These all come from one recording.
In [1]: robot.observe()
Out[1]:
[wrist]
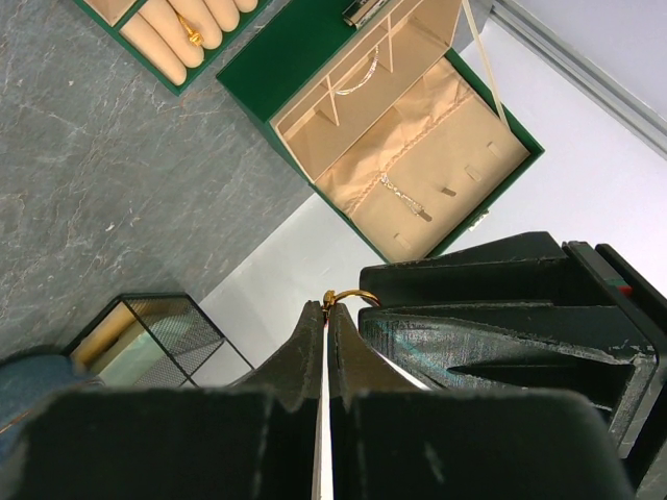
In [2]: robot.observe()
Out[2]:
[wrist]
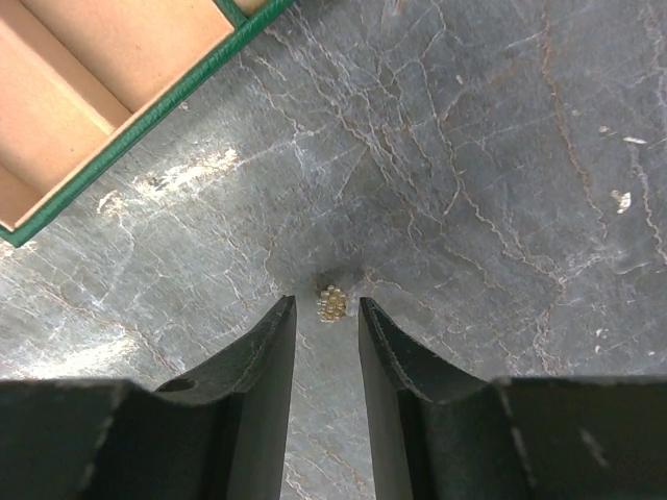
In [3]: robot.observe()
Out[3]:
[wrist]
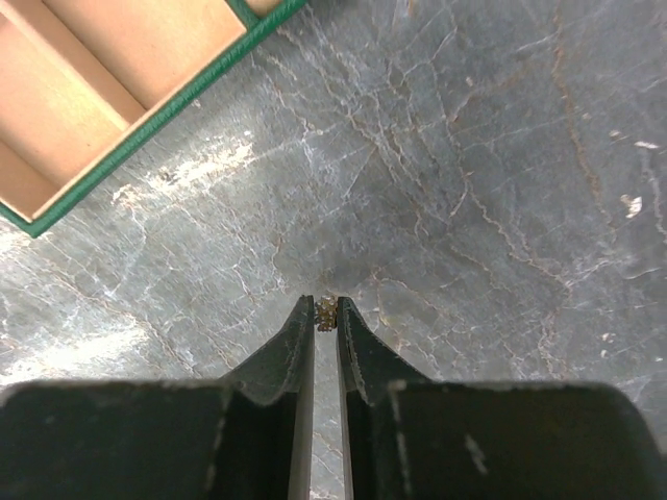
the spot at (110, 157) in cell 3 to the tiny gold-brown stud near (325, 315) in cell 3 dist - 0.084 m.
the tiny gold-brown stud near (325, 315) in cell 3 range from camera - 0.147 m.
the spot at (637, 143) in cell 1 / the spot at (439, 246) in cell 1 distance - 0.478 m.
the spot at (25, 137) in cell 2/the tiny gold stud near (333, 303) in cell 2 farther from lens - The tiny gold stud near (333, 303) in cell 2.
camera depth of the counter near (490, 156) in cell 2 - 0.136 m.
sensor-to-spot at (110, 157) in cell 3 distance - 0.107 m.
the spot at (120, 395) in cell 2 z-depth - 0.035 m.
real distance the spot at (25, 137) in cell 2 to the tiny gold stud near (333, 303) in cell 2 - 0.110 m.
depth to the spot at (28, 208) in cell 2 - 0.118 m.
